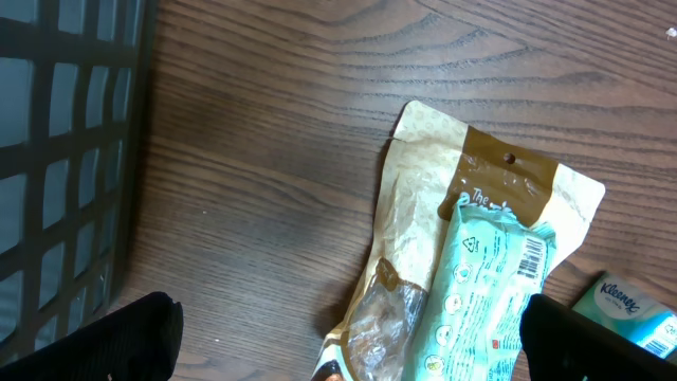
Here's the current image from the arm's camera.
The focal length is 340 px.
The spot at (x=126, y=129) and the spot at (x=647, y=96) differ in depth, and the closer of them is the spot at (x=126, y=129).
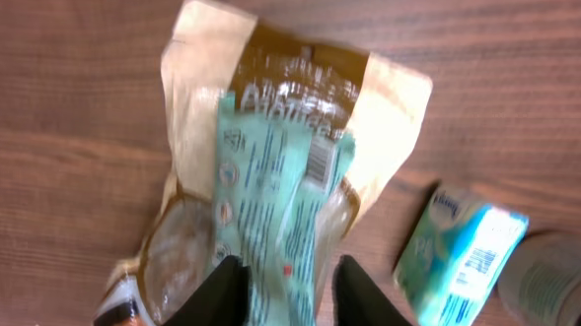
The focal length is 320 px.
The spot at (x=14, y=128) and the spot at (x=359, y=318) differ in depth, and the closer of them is the spot at (x=359, y=318).
